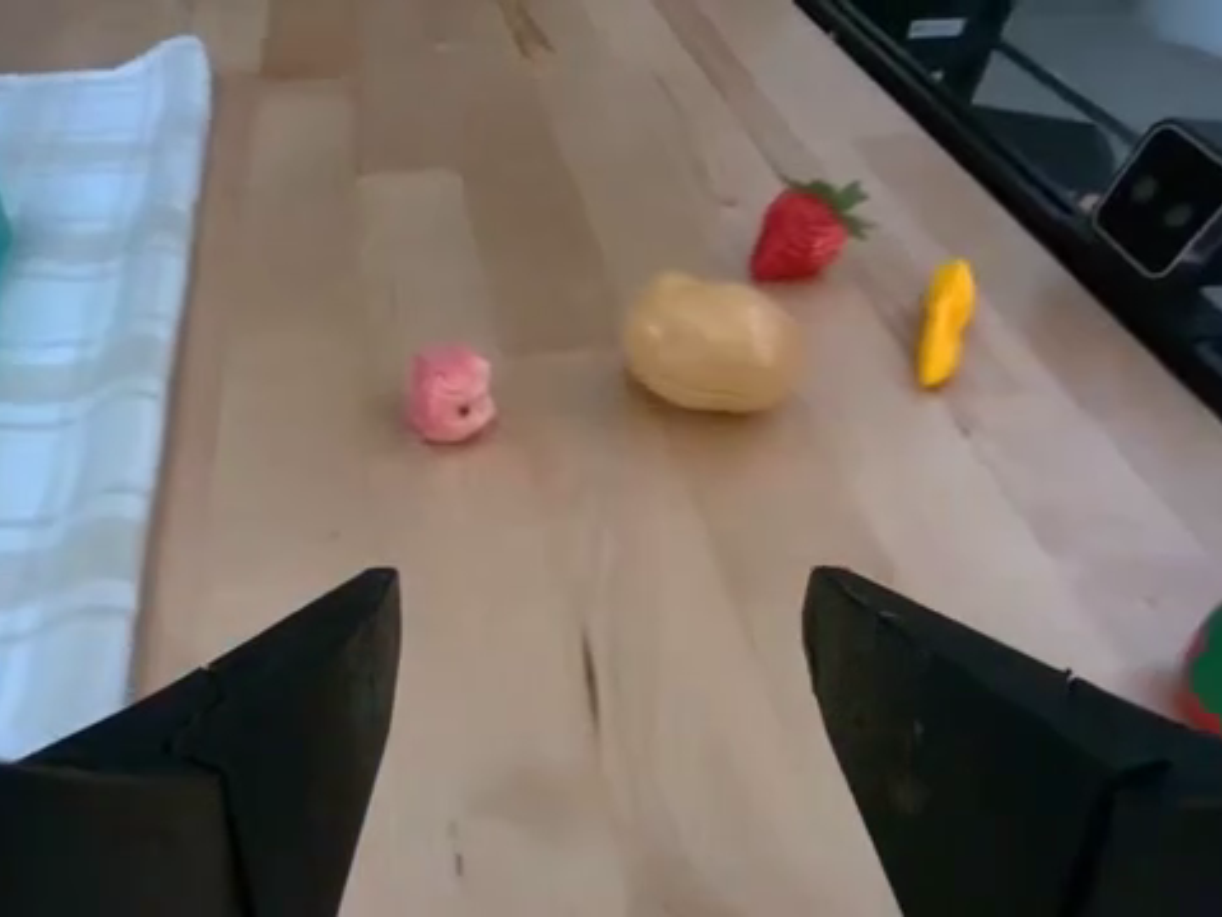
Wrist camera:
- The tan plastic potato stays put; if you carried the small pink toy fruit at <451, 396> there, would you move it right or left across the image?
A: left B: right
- B
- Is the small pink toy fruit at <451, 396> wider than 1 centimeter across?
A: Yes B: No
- A
